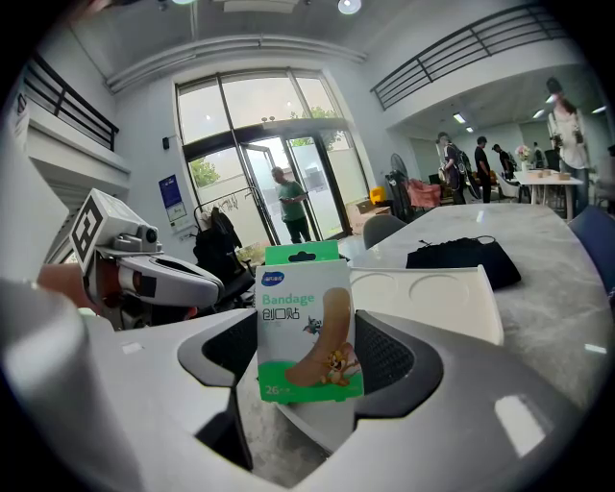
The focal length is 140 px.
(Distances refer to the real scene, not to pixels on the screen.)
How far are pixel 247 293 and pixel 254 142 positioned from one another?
2530 mm

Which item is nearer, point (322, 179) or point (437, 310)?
point (437, 310)

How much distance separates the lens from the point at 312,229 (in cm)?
276.5

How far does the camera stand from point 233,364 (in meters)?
0.07

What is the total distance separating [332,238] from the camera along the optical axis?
9.665 feet

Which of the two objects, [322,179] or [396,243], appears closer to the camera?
[396,243]

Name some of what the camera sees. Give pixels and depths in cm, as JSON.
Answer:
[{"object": "package", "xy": [308, 323], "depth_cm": 10.0}, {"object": "container", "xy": [437, 287], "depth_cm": 15.9}]

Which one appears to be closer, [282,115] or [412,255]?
[412,255]

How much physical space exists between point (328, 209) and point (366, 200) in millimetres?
828

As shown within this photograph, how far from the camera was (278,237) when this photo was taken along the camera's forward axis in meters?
2.50

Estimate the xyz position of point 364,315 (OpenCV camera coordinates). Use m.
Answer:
(0.040, 0.054, 0.095)

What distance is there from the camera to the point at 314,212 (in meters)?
2.78

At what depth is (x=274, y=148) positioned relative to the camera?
2.39 m

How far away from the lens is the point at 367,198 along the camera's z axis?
3.03 meters

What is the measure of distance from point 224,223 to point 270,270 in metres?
2.13

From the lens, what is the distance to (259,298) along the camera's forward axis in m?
0.11

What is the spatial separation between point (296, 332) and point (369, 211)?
287.6 centimetres

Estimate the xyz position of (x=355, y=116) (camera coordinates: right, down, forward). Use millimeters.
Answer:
(1008, -2760, 2533)
